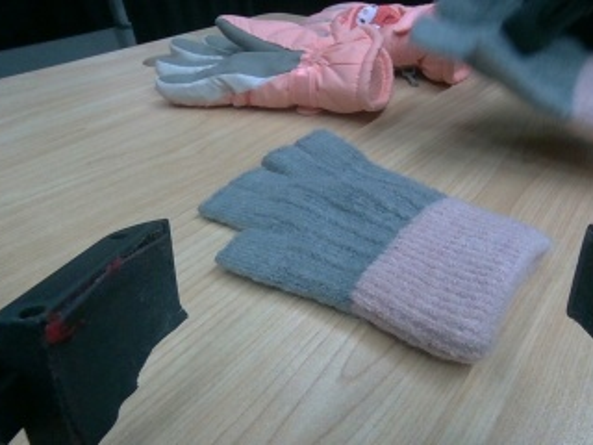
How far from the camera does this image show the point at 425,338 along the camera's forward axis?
13.7 cm

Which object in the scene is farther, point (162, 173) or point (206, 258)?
point (162, 173)

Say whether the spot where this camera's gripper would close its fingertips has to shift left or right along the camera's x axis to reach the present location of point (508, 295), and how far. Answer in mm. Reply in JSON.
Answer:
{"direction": "right", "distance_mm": 56}

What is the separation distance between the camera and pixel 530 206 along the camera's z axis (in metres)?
0.204

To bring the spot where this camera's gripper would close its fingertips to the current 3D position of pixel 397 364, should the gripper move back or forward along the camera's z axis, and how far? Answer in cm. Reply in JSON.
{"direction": "forward", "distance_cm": 2.8}

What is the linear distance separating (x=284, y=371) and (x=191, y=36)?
0.512 m

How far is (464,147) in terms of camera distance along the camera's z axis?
0.260 meters

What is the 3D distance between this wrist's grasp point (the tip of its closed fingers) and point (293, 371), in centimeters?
5.8

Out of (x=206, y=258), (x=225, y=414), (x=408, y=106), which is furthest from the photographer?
(x=408, y=106)

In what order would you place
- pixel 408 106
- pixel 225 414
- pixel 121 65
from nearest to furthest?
pixel 225 414, pixel 408 106, pixel 121 65

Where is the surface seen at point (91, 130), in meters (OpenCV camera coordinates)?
(-0.153, -0.069, 0.319)

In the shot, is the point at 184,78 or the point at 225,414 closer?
the point at 225,414

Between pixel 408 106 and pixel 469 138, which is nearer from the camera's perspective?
pixel 469 138

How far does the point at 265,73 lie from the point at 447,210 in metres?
0.194

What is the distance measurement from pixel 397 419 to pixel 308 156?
6.01 inches

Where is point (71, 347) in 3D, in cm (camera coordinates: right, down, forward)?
(-3.4, 1.9, 6.4)

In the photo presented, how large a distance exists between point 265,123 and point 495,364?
0.766 feet

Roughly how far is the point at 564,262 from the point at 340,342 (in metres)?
0.110

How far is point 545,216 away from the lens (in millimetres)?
197

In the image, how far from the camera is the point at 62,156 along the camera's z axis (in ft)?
0.945

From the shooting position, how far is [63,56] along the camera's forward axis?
1.474 meters

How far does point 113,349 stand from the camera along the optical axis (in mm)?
74

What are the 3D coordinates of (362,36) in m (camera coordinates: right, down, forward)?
(0.052, -0.145, 0.308)

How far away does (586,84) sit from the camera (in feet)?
0.681

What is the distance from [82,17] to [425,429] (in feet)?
5.828

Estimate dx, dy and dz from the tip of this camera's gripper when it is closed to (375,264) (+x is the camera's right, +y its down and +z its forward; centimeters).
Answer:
(1.1, 0.9, 4.7)

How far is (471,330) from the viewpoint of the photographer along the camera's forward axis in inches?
5.12
